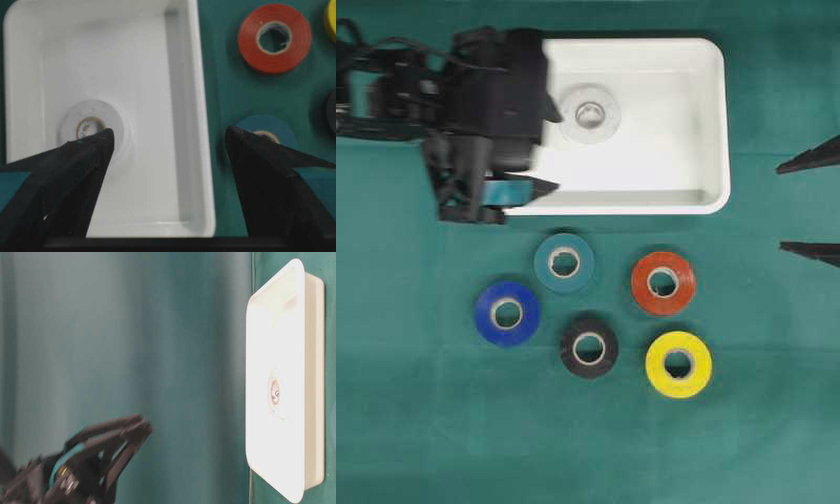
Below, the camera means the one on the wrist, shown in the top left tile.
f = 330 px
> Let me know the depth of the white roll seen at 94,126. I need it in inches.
I'd estimate 14.8 inches.
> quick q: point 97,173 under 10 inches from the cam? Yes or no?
Yes.
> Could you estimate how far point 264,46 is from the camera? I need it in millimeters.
About 367 millimeters from the camera.
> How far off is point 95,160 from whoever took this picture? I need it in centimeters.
Maybe 13.7 centimeters.
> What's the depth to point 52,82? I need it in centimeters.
Roughly 41.1 centimeters from the viewpoint.
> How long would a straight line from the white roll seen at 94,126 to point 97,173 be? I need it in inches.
Straight line: 9.4 inches.
